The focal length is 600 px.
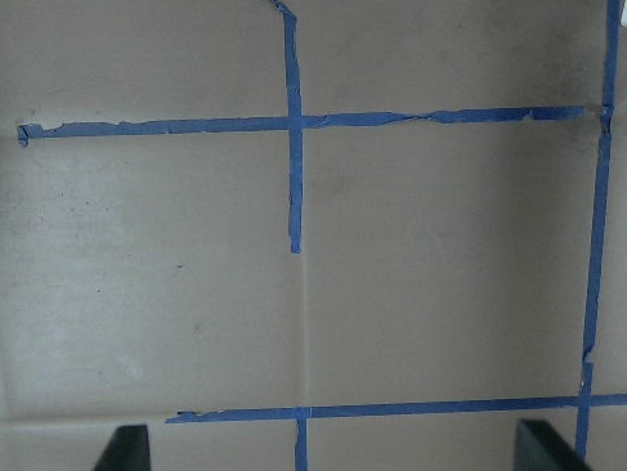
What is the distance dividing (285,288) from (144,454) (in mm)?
337

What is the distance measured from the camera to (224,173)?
1.481ft

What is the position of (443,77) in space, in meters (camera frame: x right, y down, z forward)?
(0.097, -0.118, 0.446)

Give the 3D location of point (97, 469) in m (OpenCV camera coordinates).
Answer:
(-0.045, 0.048, 0.123)

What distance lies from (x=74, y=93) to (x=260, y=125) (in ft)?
0.46

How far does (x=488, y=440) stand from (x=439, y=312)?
0.12m

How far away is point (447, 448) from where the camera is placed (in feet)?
1.69

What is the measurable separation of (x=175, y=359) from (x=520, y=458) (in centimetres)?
37.6

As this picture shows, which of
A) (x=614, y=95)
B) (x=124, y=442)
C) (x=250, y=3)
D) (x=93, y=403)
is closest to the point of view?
(x=124, y=442)

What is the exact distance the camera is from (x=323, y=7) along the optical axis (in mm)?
429

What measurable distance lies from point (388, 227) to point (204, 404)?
0.689 ft

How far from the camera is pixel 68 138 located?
43.8 cm

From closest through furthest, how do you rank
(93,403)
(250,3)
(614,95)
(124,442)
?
1. (124,442)
2. (250,3)
3. (614,95)
4. (93,403)

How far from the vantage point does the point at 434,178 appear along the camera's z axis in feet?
1.52

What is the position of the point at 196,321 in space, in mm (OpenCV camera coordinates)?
(-94, 69, 476)

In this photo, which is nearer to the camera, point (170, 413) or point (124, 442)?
point (124, 442)

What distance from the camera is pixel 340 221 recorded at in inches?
18.33

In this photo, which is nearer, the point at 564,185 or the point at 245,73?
the point at 245,73

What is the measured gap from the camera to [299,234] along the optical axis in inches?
18.34

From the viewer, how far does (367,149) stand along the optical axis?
45.4 centimetres

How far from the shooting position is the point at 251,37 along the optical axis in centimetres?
43.0

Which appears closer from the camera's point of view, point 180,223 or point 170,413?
point 180,223

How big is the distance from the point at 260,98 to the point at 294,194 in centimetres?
7.7
